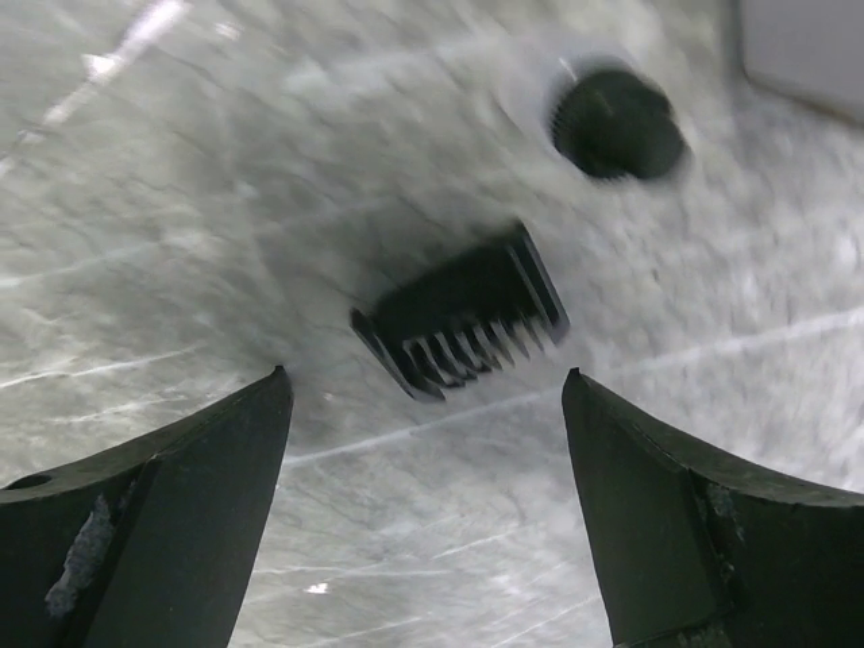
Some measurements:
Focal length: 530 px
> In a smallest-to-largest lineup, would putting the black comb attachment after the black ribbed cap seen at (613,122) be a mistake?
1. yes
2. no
2
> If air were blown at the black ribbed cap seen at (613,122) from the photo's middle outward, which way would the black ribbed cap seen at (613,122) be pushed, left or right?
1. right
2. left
1
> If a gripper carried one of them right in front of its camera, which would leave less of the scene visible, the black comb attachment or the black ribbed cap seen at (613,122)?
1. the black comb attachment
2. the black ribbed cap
1
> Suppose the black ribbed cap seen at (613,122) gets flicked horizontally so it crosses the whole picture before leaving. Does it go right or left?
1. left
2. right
1
